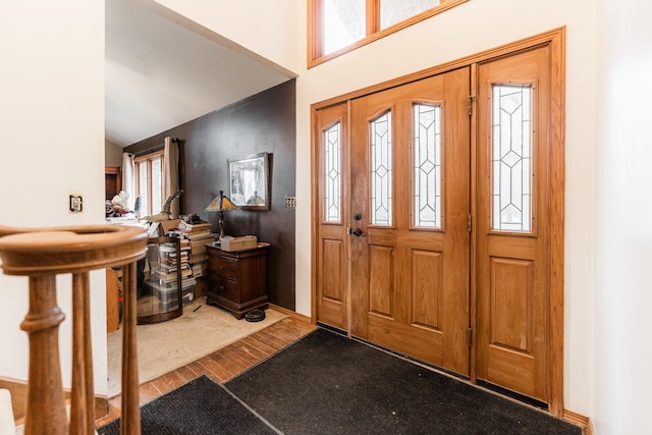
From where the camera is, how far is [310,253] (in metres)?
2.83

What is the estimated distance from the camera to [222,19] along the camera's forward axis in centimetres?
226

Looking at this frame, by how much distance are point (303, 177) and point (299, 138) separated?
0.40m

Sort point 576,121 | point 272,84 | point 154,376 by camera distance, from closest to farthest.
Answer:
1. point 576,121
2. point 154,376
3. point 272,84

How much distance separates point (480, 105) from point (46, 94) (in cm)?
238

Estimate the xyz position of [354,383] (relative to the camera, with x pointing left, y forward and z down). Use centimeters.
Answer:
(-18, 192, 108)

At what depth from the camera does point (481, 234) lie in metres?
1.88

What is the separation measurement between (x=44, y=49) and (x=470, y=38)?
7.77ft

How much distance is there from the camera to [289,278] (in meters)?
3.05

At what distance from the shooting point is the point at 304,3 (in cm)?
280

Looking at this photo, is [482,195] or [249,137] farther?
[249,137]

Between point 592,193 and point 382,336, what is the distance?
1646 millimetres

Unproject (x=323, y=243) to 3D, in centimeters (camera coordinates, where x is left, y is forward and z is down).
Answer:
(2, 275, 25)

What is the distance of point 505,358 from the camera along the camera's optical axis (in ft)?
5.91

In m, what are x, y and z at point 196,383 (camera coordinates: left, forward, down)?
(0.84, 1.91, 1.07)

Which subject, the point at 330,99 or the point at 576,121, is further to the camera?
the point at 330,99

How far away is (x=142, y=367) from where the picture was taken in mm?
2072

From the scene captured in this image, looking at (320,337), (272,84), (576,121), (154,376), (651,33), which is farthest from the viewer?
(272,84)

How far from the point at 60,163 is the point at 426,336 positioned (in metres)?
2.43

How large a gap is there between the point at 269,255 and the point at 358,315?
124 cm

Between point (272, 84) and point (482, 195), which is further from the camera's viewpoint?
point (272, 84)

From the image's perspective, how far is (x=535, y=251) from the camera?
67.2 inches

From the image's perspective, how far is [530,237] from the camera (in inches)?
67.9
